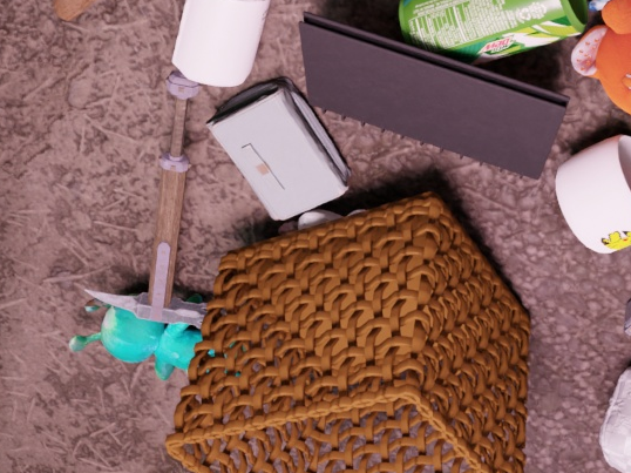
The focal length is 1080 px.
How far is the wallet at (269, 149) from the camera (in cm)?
105.6
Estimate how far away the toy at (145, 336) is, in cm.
120.0
